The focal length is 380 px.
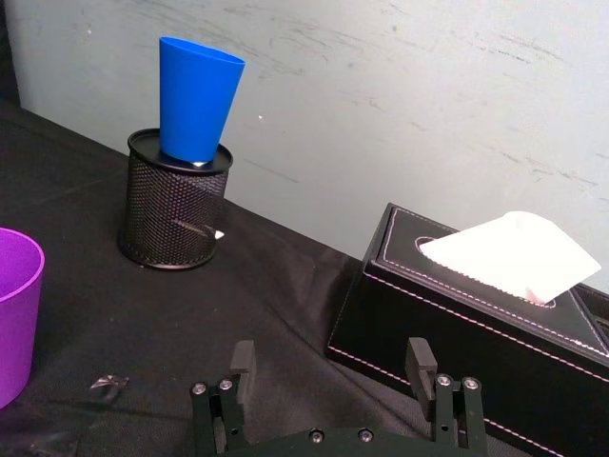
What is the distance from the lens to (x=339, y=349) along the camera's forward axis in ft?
0.947

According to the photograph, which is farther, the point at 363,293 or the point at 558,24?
the point at 558,24

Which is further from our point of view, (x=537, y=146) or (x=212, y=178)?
(x=537, y=146)

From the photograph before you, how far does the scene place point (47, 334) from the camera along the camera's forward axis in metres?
0.235

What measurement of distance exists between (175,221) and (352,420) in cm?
19.7

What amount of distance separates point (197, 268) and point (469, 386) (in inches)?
10.04

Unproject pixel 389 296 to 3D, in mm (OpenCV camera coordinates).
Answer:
(59, 46, 256)

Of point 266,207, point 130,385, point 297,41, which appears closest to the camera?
point 130,385

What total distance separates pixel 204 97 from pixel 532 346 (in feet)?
0.911

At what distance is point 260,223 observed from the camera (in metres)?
0.442

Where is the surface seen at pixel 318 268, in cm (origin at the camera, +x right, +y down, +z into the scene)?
(1.5, 4.1, 39.6)

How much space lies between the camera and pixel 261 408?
236 mm

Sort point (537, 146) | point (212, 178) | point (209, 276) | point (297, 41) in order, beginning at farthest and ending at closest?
point (297, 41), point (537, 146), point (209, 276), point (212, 178)

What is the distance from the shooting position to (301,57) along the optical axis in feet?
2.067

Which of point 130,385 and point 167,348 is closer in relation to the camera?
point 130,385

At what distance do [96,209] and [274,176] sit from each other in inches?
15.87

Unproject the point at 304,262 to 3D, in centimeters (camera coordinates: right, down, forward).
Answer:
(0.1, 3.5, 39.8)

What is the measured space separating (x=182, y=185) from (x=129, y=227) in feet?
0.230

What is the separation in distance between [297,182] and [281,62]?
0.701ft

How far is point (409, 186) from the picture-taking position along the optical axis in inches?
25.53

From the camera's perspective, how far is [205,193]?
299mm

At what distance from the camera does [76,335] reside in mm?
241

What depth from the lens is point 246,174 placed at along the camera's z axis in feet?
2.467
